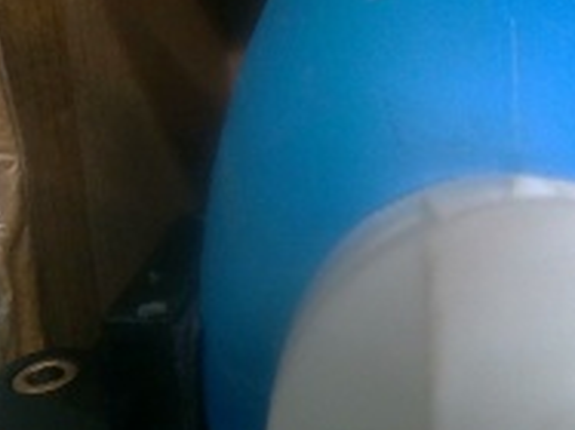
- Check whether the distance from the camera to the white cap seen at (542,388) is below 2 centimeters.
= nope
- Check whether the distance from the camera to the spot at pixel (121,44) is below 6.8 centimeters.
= nope
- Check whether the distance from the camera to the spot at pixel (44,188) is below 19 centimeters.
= yep
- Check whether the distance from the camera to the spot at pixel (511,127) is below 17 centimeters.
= yep
